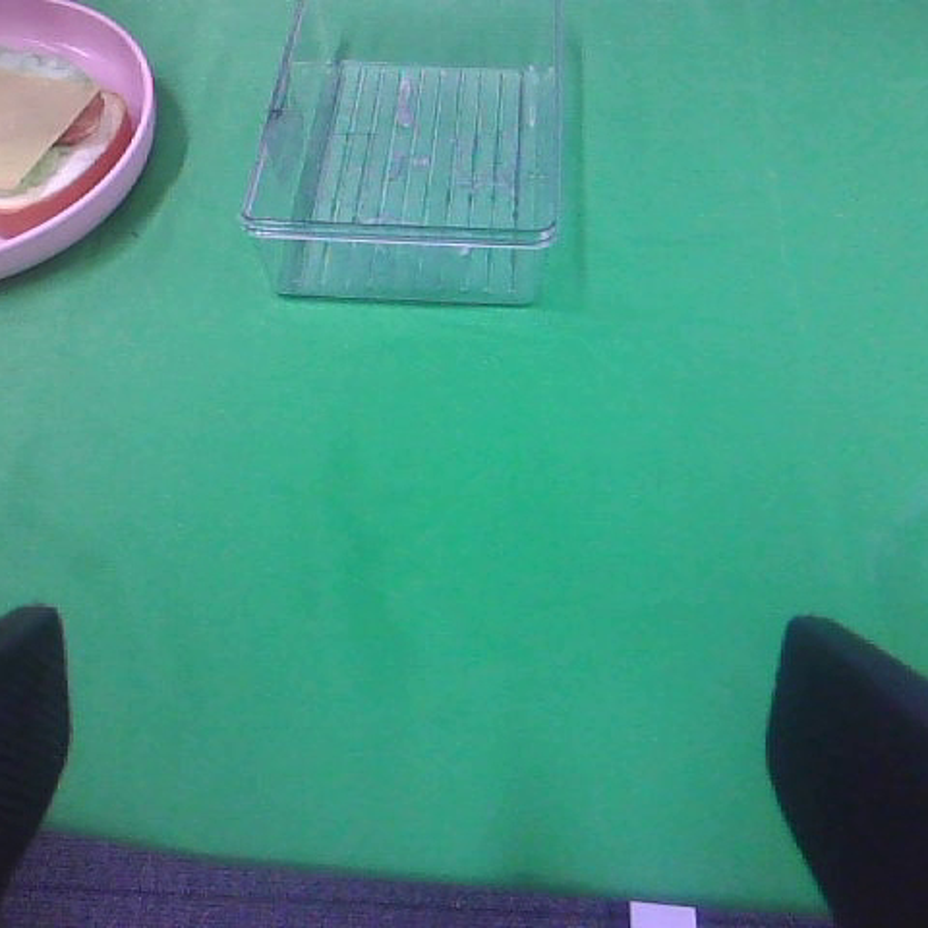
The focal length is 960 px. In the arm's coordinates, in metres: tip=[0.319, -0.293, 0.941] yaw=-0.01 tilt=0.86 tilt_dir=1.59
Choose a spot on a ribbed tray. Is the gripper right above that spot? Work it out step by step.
Ribbed tray: at (405, 173)
Spot straight below the gripper: (428, 848)
Offset right in the image ~ -0.010 m
Offset up in the image ~ 0.304 m
Image right, in the arm's axes = (cos(yaw), sin(yaw)) = (cos(-0.01), sin(-0.01)) = (1.000, -0.010)
Image up, in the arm's axes = (-sin(yaw), cos(yaw)) = (0.010, 1.000)
Move = offset right * image right + offset up * image up = -0.010 * (1.000, -0.010) + 0.304 * (0.010, 1.000) = (-0.007, 0.304) m
Target = tip + move = (0.319, -0.293) + (-0.007, 0.304) = (0.312, 0.011) m
Distance to move = sqrt((-0.007)**2 + 0.304**2) = 0.304 m
Lined up (within 0.02 m)? 0.304 >= 0.02, so no
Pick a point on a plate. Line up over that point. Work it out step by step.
Plate: at (0, 260)
Spot straight below the gripper: (428, 848)
Offset right in the image ~ -0.183 m
Offset up in the image ~ 0.235 m
Image right, in the arm's axes = (cos(yaw), sin(yaw)) = (cos(-0.01), sin(-0.01)) = (1.000, -0.010)
Image up, in the arm's axes = (-sin(yaw), cos(yaw)) = (0.010, 1.000)
Move = offset right * image right + offset up * image up = -0.183 * (1.000, -0.010) + 0.235 * (0.010, 1.000) = (-0.181, 0.237) m
Target = tip + move = (0.319, -0.293) + (-0.181, 0.237) = (0.138, -0.056) m
Distance to move = sqrt((-0.181)**2 + 0.237**2) = 0.298 m
Already lined up (within 0.02 m)? 0.298 >= 0.02, so no
